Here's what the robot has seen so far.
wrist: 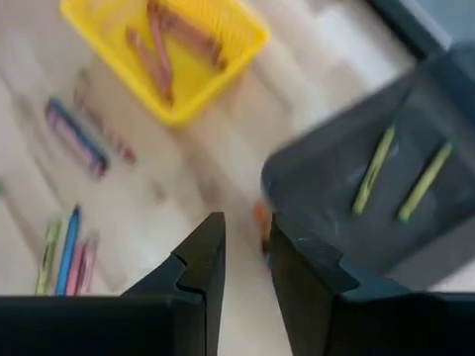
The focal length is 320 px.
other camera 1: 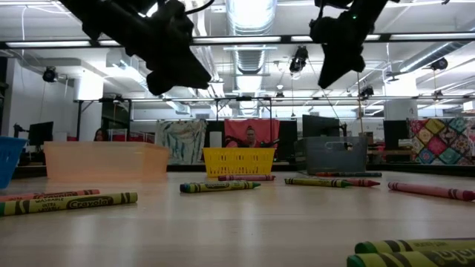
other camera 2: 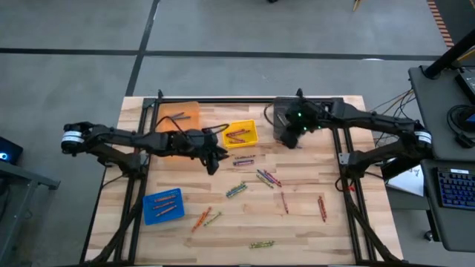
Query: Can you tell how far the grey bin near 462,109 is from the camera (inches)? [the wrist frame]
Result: From where the picture was taken, the grey bin near 462,109 is about 12.2 inches away.
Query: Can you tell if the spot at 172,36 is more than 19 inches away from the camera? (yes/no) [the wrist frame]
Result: no
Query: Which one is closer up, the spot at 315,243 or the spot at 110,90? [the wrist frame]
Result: Between the spot at 315,243 and the spot at 110,90, the one more in the foreground is the spot at 315,243.
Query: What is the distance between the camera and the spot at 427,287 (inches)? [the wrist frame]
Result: The spot at 427,287 appears at a camera distance of 10.5 inches.
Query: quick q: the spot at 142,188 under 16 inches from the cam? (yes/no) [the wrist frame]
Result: yes
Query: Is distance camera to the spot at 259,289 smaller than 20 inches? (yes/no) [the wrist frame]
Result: yes
